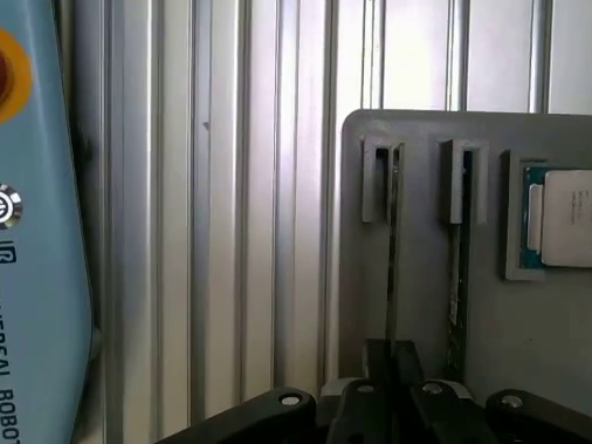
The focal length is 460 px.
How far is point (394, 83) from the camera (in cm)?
21.6
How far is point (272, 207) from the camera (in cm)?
21.9
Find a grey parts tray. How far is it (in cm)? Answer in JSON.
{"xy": [582, 339], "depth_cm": 21.5}
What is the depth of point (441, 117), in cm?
20.9
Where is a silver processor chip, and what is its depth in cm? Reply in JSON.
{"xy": [584, 212], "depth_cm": 19.8}
